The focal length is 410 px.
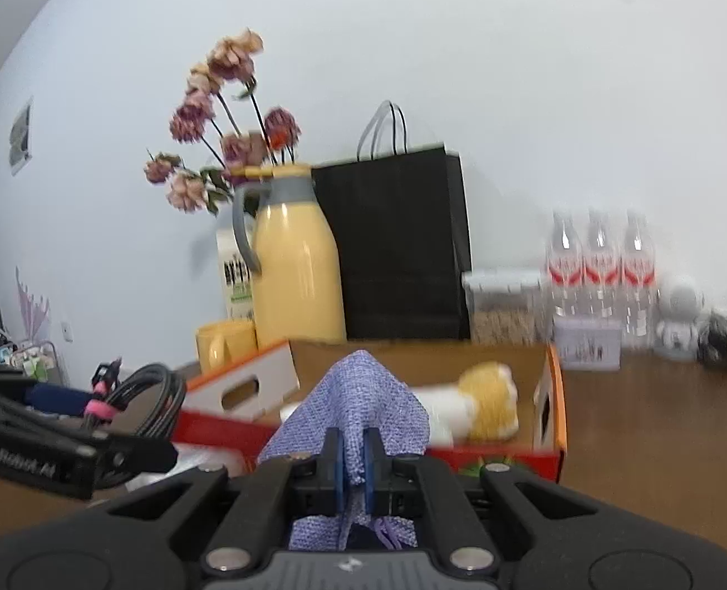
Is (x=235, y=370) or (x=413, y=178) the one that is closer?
(x=235, y=370)

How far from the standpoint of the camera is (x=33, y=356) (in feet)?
4.526

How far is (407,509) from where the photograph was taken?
3.38 inches

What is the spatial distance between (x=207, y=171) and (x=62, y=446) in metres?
0.726

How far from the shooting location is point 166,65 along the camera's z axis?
966mm

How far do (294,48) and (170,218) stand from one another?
555 millimetres

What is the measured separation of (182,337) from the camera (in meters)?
1.074

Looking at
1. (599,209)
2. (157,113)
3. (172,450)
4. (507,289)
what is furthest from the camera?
(157,113)

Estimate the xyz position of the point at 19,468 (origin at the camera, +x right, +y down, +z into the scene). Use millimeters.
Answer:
(-117, 55, 95)

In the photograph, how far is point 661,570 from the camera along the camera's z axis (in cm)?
4.0

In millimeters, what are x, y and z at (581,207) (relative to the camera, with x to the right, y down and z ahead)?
(362, -154, 614)

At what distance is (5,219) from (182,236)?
5.589ft

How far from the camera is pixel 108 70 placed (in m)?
1.091

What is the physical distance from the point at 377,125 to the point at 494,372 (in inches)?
21.23

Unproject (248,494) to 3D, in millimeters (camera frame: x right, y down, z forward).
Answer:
(-23, 39, 73)

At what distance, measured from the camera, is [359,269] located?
691 millimetres

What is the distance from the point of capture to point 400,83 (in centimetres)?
71.0

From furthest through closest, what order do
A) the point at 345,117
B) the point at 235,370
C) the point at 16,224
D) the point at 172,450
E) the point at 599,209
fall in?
the point at 16,224, the point at 345,117, the point at 599,209, the point at 235,370, the point at 172,450

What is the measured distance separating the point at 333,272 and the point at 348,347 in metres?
0.150

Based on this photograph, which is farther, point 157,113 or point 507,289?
point 157,113

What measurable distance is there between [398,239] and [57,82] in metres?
1.769

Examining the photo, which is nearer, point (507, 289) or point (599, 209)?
point (507, 289)

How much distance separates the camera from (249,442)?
28.8 cm
